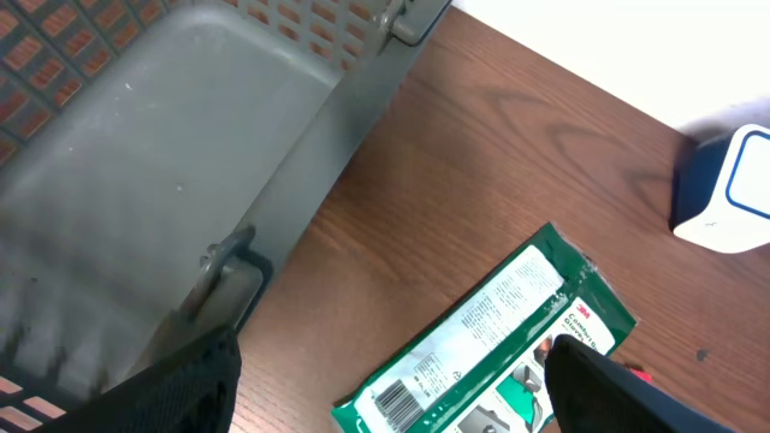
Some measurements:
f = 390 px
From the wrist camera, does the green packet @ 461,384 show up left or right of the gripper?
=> Pretty sure it's right.
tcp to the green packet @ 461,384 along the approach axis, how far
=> 7.1 inches from the fingertips.
